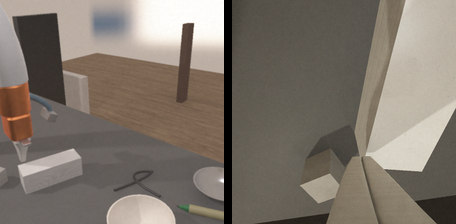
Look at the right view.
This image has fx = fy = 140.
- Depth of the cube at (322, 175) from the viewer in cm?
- around 14.9 centimeters
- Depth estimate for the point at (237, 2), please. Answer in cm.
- around 10.7 centimeters
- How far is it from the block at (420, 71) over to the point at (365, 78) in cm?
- around 5.6 centimeters
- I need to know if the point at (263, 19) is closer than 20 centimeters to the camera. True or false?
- true
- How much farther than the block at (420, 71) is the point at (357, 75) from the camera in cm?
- around 5.1 centimeters
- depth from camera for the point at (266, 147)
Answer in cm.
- around 17.5 centimeters
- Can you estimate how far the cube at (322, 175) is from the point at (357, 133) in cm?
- around 5.7 centimeters
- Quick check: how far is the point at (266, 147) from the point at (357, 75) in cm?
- around 14.0 centimeters
